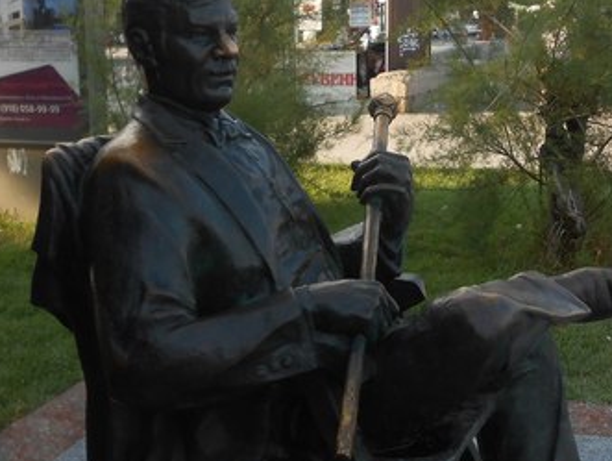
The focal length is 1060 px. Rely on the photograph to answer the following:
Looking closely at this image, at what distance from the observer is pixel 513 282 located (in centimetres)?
230

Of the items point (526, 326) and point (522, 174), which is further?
point (522, 174)

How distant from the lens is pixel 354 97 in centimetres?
927

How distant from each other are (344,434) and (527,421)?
64 centimetres

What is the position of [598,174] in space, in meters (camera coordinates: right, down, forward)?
(1.97, -0.37, 7.09)

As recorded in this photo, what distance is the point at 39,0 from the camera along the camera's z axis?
28.4 feet

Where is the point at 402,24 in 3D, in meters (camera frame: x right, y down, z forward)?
(0.72, -1.52, 7.87)

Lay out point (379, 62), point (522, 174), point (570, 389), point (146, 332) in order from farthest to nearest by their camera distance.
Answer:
point (379, 62), point (522, 174), point (570, 389), point (146, 332)

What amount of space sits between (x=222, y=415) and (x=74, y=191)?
1.98 ft

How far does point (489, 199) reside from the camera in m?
7.33

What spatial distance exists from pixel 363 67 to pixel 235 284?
49.3 ft

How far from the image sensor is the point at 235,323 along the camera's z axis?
2.10 meters

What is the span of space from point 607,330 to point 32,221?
534cm

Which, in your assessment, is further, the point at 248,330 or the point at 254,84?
the point at 254,84

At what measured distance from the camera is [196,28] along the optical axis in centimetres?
229

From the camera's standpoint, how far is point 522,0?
7119 millimetres

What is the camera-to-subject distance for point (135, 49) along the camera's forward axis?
7.79ft

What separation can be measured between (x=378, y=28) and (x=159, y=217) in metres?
16.8

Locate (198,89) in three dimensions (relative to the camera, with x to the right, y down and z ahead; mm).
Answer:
(-233, -306, 2332)

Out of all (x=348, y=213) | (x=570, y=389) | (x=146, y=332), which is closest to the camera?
(x=146, y=332)

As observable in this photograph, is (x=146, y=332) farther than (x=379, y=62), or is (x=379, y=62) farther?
(x=379, y=62)

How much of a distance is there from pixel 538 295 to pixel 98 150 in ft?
3.44

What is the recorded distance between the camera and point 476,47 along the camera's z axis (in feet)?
24.2
